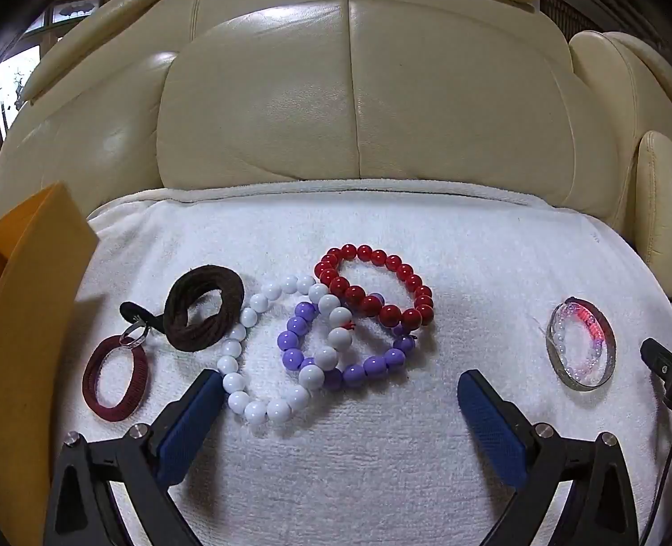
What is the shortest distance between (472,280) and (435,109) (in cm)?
16.7

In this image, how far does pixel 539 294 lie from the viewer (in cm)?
14.0

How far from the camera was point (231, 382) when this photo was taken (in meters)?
0.101

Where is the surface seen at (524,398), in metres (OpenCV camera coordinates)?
(0.087, 0.056, 0.094)

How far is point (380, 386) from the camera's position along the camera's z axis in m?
0.104

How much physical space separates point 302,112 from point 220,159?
9.2 cm

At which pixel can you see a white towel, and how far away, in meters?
(339, 456), 0.083 meters

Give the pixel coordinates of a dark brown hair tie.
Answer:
(203, 311)

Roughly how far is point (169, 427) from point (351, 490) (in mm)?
65

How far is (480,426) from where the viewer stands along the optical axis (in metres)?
0.077

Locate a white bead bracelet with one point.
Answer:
[249, 354]

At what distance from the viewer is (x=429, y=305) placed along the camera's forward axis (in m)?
0.122

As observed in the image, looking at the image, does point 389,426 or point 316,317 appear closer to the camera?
point 389,426

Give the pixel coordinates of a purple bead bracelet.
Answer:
(339, 350)

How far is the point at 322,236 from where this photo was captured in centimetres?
18.0

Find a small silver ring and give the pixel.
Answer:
(133, 336)

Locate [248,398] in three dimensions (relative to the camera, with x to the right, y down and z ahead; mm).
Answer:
(-35, 50, 98)

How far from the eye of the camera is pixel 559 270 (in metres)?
0.157

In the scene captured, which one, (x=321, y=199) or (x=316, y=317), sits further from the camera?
(x=321, y=199)

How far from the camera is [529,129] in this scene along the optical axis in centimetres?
21.0

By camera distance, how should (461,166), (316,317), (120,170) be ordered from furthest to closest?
(120,170), (461,166), (316,317)

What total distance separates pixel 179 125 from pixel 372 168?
22.3cm

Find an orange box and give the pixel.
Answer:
(30,322)
